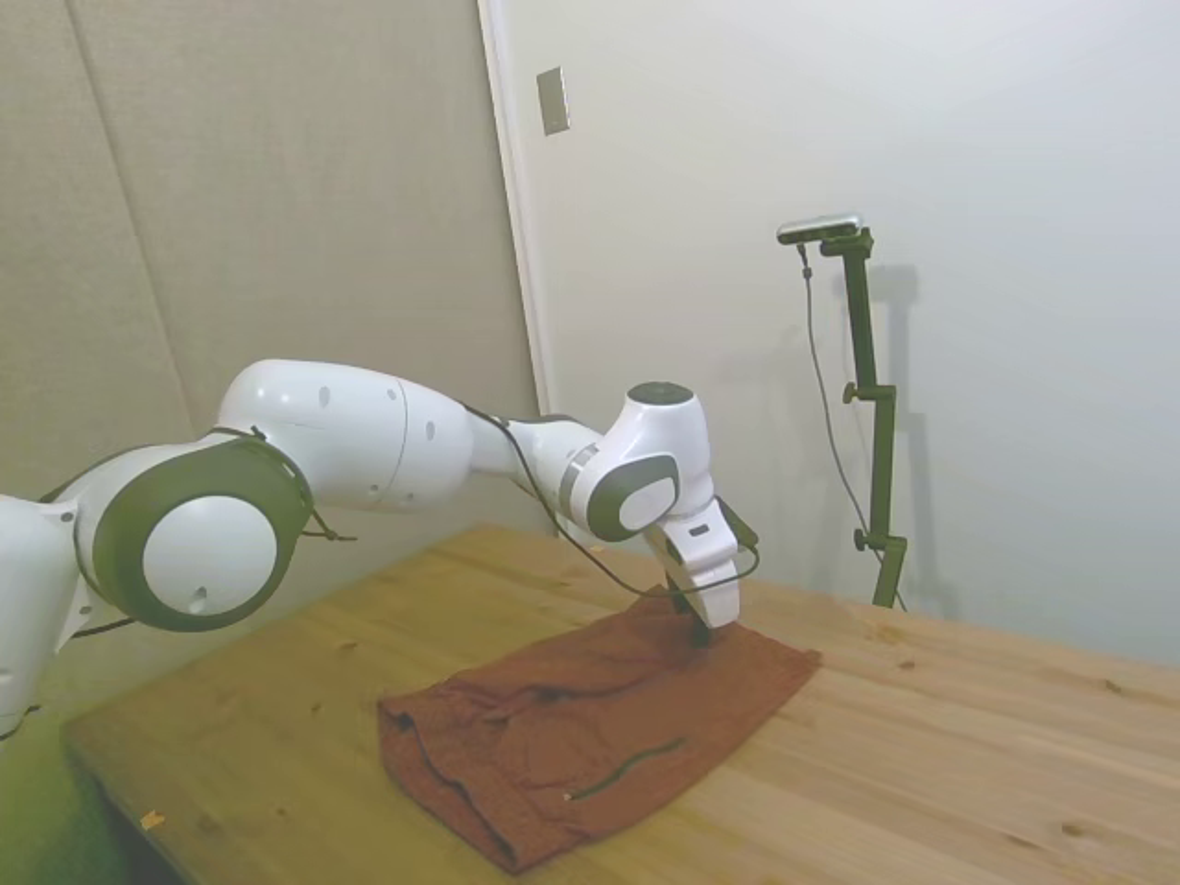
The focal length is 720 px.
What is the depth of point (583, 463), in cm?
71.1
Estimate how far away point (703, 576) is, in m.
0.76
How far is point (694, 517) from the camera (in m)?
0.78
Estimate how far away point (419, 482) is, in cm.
53.6
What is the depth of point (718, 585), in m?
0.76
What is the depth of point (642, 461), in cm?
70.1
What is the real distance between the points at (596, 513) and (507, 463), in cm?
11.4
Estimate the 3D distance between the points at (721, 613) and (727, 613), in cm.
0.7
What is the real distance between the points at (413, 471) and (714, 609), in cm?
38.6
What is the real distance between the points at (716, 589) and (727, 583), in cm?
1.3
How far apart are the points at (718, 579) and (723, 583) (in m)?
0.008
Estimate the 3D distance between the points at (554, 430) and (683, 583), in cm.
23.5
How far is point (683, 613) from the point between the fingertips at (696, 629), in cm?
2.6
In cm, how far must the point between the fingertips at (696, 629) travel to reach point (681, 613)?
2.8
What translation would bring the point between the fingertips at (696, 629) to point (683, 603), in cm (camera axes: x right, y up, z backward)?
-1.6, 3.1, -0.5
